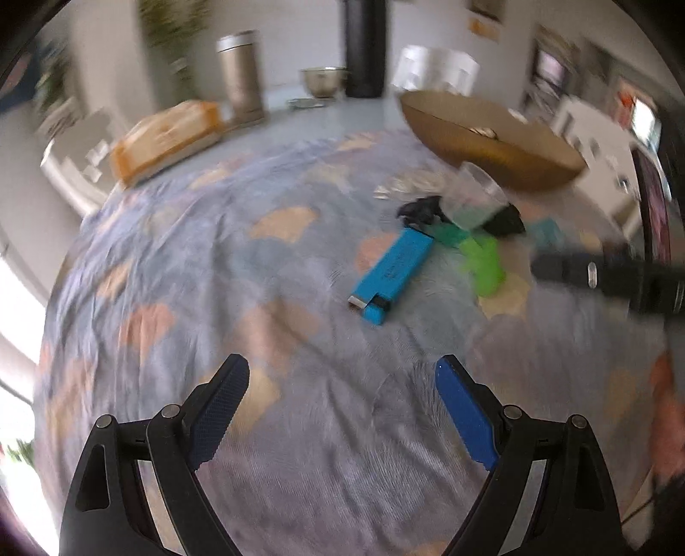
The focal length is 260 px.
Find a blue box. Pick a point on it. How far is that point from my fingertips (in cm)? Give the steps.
Where the fingertips would meet: at (338, 354), depth ≈ 13.1 cm
Blue box: at (392, 273), depth ≈ 16.0 cm
Forward = object depth − fingertip depth = 16.0 − 13.1 = 2.9 cm
Right of the fingertips ≈ 3.3 cm
Down from the fingertips ≈ -4.2 cm
Straight-line distance = √(forward² + right² + down²) = √(2.9² + 3.3² + (-4.2)²) = 6.1 cm
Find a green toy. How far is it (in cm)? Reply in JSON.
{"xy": [484, 267], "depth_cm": 14.9}
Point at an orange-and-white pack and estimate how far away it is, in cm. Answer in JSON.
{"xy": [167, 137], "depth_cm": 28.7}
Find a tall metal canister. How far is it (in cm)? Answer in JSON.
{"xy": [242, 72], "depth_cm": 32.4}
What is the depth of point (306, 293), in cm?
16.7
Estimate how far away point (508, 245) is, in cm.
19.2
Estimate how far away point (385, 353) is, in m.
0.140
